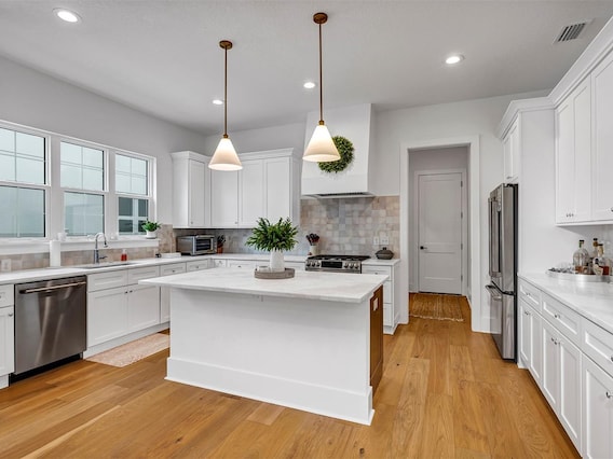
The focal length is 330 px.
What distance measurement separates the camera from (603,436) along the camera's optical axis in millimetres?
1481

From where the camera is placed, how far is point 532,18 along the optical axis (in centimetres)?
252

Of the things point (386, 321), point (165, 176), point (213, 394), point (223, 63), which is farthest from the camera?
point (165, 176)

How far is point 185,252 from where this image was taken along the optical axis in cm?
501

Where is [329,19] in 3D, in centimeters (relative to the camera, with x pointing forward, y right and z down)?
(255, 18, -162)

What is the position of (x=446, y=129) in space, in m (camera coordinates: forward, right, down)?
(4.32, 1.83, -1.31)

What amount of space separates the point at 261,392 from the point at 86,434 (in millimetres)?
1138

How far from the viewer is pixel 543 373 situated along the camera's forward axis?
7.81ft

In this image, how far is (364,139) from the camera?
14.0 ft

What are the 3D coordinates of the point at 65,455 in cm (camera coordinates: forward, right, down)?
(193, -139, 131)

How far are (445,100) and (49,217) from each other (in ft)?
15.8

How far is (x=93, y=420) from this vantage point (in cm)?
229

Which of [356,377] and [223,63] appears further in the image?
[223,63]

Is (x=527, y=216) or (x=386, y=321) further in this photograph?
(x=386, y=321)

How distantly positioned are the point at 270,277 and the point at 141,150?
10.5 feet

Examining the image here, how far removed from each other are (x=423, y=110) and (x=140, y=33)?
11.1 feet

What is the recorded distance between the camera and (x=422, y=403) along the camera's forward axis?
2469 millimetres

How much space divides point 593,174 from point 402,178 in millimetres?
2349

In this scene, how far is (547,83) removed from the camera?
3.65 meters

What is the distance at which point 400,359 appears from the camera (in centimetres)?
331

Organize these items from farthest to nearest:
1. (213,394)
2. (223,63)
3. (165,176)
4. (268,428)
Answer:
(165,176) → (223,63) → (213,394) → (268,428)

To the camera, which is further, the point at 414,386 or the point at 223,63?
the point at 223,63

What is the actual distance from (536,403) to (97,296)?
4044mm
